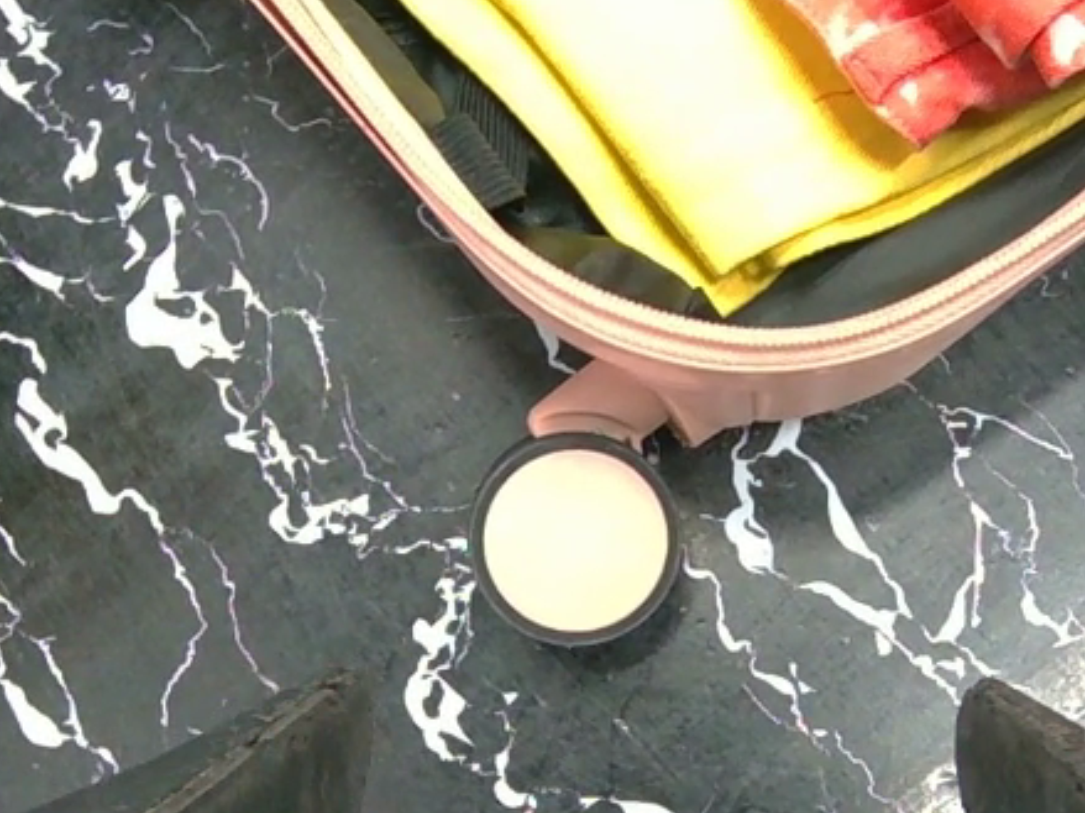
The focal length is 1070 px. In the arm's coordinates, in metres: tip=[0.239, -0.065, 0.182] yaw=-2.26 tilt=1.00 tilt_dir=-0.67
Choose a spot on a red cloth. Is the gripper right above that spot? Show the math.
Red cloth: pixel (952, 38)
Going straight down, the gripper lands at: (685, 696)
Gap right in the picture ≈ 0.067 m
Gap up in the picture ≈ 0.160 m
Picture right, in the arm's axes = (cos(yaw), sin(yaw)) = (cos(-2.26), sin(-2.26)) = (-0.636, -0.772)
Picture up, in the arm's axes = (-sin(yaw), cos(yaw)) = (0.772, -0.636)
Move = gap right × picture right + gap up × picture up = 0.067 × (-0.636, -0.772) + 0.160 × (0.772, -0.636) = (0.081, -0.153) m
Target = tip + move = (0.239, -0.065) + (0.081, -0.153) = (0.320, -0.218) m
Distance to move = √(0.081² + (-0.153)²) = 0.173 m
Lined up (within 0.02 m)? 0.173 ≥ 0.02, so no
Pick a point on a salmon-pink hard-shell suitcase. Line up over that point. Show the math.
Salmon-pink hard-shell suitcase: pixel (574, 534)
Going straight down, the gripper lands at: (685, 696)
Gap right in the picture ≈ -0.027 m
Gap up in the picture ≈ 0.040 m
Picture right, in the arm's axes = (cos(yaw), sin(yaw)) = (cos(-2.26), sin(-2.26)) = (-0.636, -0.772)
Picture up, in the arm's axes = (-sin(yaw), cos(yaw)) = (0.772, -0.636)
Move = gap right × picture right + gap up × picture up = -0.027 × (-0.636, -0.772) + 0.040 × (0.772, -0.636) = (0.048, -0.005) m
Target = tip + move = (0.239, -0.065) + (0.048, -0.005) = (0.287, -0.070) m
Distance to move = √(0.048² + (-0.005)²) = 0.048 m
Already lined up (within 0.02 m)? 0.048 ≥ 0.02, so no
